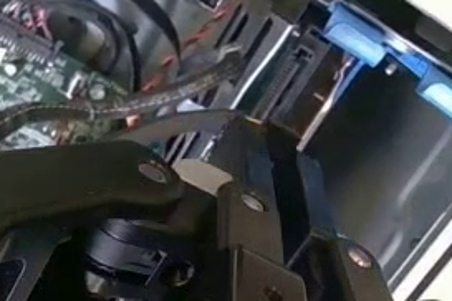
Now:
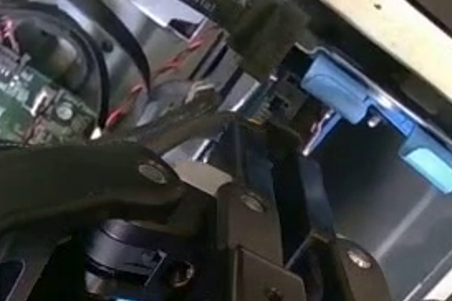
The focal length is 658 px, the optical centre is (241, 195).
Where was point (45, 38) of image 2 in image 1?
[73, 25]
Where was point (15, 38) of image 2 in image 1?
[48, 27]
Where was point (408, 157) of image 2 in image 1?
[425, 93]
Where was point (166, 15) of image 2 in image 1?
out of view
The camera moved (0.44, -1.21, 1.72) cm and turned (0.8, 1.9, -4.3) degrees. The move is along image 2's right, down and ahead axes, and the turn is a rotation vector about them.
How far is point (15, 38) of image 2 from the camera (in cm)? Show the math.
In image 1: (48, 27)
Lens distortion: small
Without the rotation = (48, 27) rotated by (-0.8, -1.9, 4.3) degrees = (38, 20)
Parallax in x = 38 - 15 = 23 px
Pixels from centre = 38 - 241 = -203 px
Depth = (focal length * move right - pixels from centre * move ahead) / parallax = (658 * 0.44 - (-203) * 1.72) / 23 = (289.52 - (-349.16)) / 23 = 638.68 / 23 = 27.8 cm
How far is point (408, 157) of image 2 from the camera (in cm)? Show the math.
In image 1: (425, 93)
Lens distortion: small
Without the rotation = (425, 93) rotated by (-0.8, -1.9, 4.3) degrees = (408, 116)
Parallax in y = 116 - 157 = -41 px
Pixels from centre = 116 - 195 = -79 px
Depth = (focal length * move down - pixels from centre * move ahead) / parallax = (658 * (-1.21) - (-79) * 1.72) / (-41) = (-796.18 - (-135.88)) / (-41) = -660.3 / (-41) = 16.1 cm
